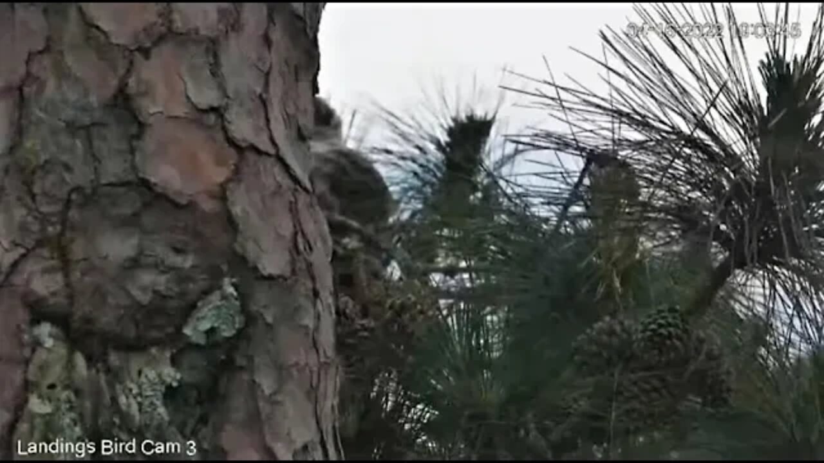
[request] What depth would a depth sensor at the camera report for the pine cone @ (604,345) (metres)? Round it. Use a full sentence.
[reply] The depth of the pine cone @ (604,345) is 2.0 m.
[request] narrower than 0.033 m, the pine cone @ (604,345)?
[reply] Nope
